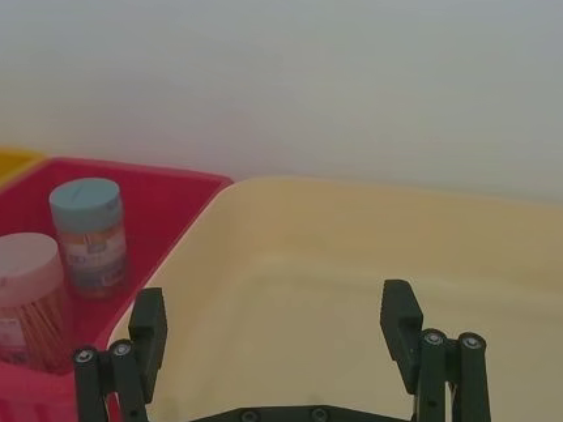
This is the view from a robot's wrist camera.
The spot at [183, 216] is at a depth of 43.7 centimetres.
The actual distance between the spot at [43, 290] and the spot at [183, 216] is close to 16.6 centimetres.
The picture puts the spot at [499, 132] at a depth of 39.0 centimetres.
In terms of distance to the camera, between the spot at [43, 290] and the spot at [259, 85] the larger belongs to the spot at [259, 85].
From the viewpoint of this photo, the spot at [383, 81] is 39.4 centimetres away.
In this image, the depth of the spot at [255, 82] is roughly 41.9 centimetres.
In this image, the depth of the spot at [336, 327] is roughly 36.5 centimetres.
